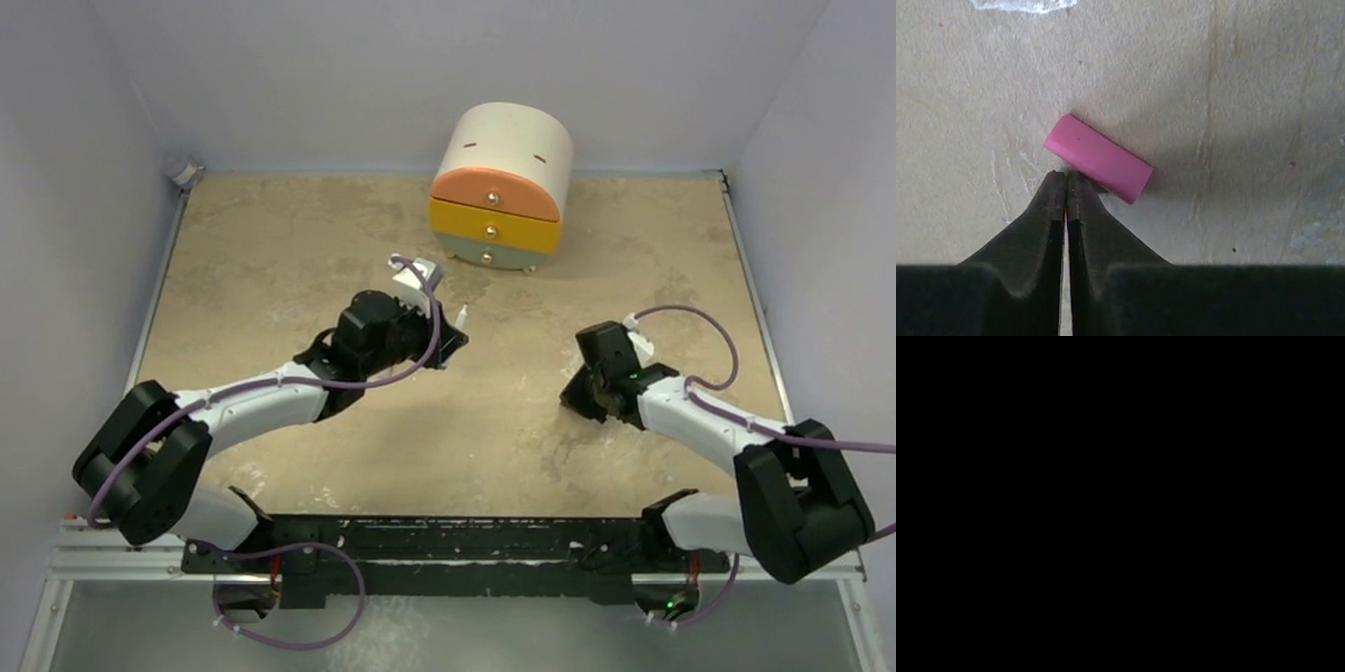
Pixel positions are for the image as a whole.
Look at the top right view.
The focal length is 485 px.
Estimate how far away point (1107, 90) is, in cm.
13.4
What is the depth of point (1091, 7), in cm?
12.4
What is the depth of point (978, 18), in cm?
13.7
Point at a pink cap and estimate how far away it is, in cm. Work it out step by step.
Pixel: (1099, 160)
Edge pixels: (1052, 128), (1145, 188)
Size in the image = √((1145 − 1052)² + (188 − 128)²) = 111 px
Real size ≈ 3.2 cm
Distance = focal length × real size / size in the image = 485 × 3.2 / 111 = 14.0 cm
